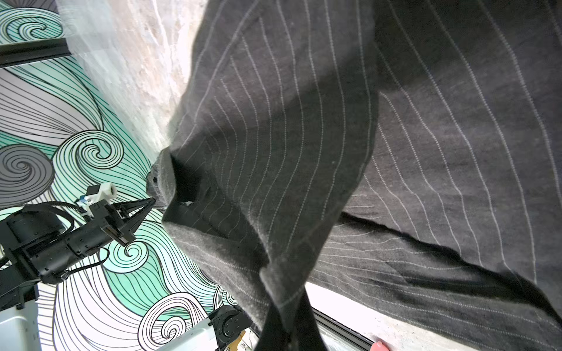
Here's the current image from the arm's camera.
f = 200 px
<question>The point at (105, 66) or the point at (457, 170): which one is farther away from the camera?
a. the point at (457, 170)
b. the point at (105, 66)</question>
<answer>b. the point at (105, 66)</answer>
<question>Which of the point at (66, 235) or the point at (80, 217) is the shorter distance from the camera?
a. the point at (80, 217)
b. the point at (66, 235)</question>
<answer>b. the point at (66, 235)</answer>
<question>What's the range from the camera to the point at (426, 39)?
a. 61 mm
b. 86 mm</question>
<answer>b. 86 mm</answer>
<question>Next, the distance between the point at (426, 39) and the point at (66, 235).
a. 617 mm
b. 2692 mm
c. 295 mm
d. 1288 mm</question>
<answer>a. 617 mm</answer>
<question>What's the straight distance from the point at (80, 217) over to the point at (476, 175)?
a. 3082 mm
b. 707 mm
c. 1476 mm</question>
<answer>b. 707 mm</answer>
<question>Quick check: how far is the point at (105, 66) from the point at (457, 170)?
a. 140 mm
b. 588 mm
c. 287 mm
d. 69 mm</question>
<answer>b. 588 mm</answer>
